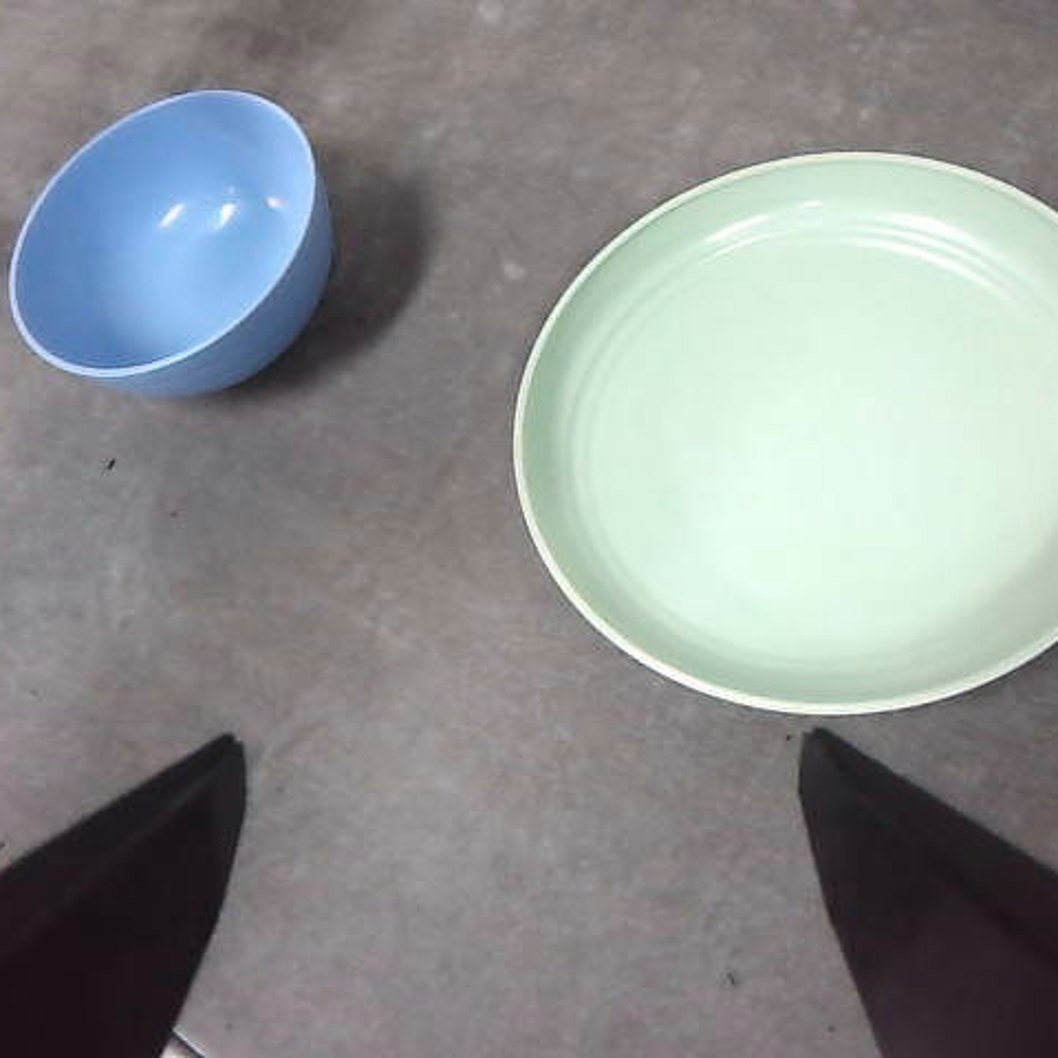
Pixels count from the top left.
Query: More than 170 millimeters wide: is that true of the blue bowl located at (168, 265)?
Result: No.
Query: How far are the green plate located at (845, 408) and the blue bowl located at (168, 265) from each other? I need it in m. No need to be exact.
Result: Close to 0.30 meters.
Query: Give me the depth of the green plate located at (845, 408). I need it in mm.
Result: Maybe 341 millimeters.
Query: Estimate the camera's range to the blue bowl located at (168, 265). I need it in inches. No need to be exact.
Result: The camera is 17 inches from the blue bowl located at (168, 265).
